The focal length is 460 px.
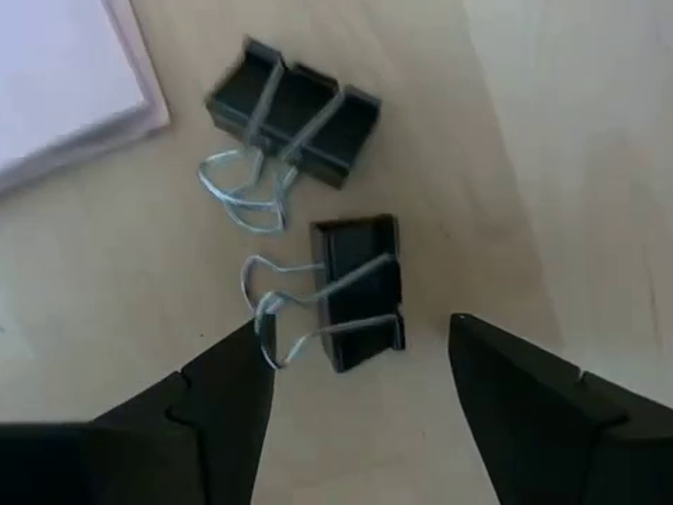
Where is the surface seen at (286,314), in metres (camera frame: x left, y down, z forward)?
(0.013, 0.016, 0.114)

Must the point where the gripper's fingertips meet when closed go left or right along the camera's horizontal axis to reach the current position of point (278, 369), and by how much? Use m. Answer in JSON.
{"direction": "left", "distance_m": 0.021}

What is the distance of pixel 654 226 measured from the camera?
101 mm

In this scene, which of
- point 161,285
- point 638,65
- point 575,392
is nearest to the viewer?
point 575,392

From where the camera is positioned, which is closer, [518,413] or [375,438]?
[518,413]

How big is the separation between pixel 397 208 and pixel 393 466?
7.1cm

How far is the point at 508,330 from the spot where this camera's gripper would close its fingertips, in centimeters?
3.5

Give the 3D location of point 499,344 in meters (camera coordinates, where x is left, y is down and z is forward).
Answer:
(-0.030, 0.017, 0.084)

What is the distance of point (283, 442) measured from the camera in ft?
0.407

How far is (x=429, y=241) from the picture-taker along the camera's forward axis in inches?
4.18

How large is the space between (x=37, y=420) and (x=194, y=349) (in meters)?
0.059

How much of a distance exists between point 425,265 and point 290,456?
66mm

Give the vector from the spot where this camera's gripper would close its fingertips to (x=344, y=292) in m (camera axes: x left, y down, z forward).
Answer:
(0.004, -0.010, -0.010)

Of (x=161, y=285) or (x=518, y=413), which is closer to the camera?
(x=518, y=413)

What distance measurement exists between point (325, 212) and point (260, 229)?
0.055 feet

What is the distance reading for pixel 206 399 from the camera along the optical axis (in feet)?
0.212

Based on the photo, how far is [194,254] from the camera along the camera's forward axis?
112 mm

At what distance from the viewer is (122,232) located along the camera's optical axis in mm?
113

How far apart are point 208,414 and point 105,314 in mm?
74

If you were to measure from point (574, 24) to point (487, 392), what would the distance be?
7.5cm

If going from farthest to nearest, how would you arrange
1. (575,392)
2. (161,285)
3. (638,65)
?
(161,285)
(638,65)
(575,392)

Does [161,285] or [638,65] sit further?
[161,285]

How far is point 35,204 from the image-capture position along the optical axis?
0.371ft

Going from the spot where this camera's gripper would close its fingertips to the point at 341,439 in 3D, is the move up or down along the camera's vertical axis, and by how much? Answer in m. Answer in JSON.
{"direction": "down", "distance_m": 0.032}

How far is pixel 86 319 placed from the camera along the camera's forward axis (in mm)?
120

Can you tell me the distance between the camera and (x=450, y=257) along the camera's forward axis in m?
0.107

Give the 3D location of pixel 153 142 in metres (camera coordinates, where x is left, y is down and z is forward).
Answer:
(0.044, -0.026, 0.106)
